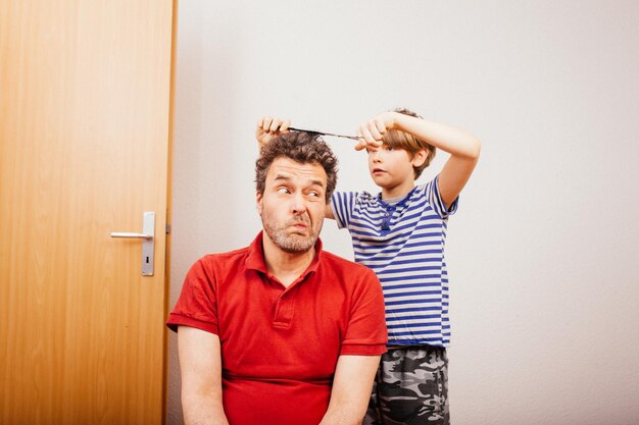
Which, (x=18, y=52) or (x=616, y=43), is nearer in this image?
(x=18, y=52)

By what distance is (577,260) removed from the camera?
2.20 m

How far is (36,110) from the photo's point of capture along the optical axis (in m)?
1.66

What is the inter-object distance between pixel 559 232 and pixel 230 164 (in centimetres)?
163

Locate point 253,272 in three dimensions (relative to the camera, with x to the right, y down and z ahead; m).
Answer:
(-0.18, 0.17, 1.22)

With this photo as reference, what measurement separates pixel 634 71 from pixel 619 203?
27.4 inches

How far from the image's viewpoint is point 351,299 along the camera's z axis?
1.20 meters

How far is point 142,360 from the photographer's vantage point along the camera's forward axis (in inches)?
64.1

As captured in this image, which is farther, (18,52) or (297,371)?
(18,52)

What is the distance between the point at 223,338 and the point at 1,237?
3.50ft

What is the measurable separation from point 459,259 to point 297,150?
1.17m

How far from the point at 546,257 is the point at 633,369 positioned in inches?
29.9

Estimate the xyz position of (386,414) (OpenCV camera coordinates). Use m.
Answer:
(0.20, 0.62, 1.34)

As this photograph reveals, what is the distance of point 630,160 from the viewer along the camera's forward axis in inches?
89.5

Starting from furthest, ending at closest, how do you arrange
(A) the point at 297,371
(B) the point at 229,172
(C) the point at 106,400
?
1. (B) the point at 229,172
2. (C) the point at 106,400
3. (A) the point at 297,371

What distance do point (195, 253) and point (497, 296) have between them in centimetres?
142

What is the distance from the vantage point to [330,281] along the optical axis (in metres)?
1.23

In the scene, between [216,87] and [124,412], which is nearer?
[124,412]

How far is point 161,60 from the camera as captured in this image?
167 cm

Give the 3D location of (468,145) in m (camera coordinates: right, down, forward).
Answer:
(0.41, -0.19, 1.23)

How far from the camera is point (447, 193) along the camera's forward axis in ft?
4.45

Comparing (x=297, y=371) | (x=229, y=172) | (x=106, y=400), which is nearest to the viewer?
(x=297, y=371)

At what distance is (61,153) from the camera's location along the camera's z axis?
1.65 metres
